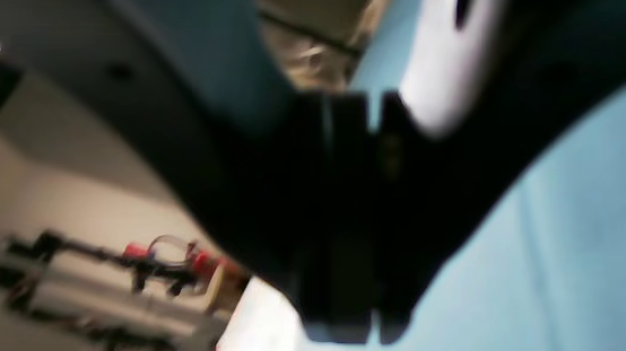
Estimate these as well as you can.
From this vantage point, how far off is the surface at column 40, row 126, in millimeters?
about 4718 millimeters

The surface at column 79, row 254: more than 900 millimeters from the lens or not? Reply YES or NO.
YES

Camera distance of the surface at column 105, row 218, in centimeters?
about 448.4 centimeters

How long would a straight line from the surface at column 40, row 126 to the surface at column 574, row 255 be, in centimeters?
about 496.0 centimeters

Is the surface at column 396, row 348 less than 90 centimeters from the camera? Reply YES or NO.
YES

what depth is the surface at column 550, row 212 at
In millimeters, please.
about 328 millimeters

